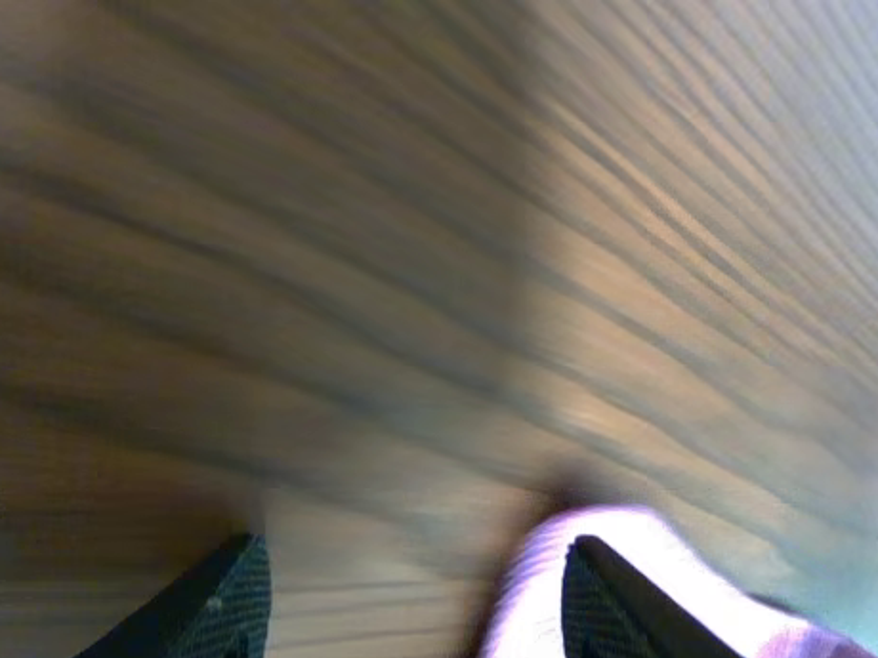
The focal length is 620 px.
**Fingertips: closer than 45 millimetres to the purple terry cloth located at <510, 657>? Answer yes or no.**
no

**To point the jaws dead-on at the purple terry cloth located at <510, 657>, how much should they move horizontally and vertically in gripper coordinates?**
right 24 millimetres, down 51 millimetres

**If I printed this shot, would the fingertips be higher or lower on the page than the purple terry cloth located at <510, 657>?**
higher

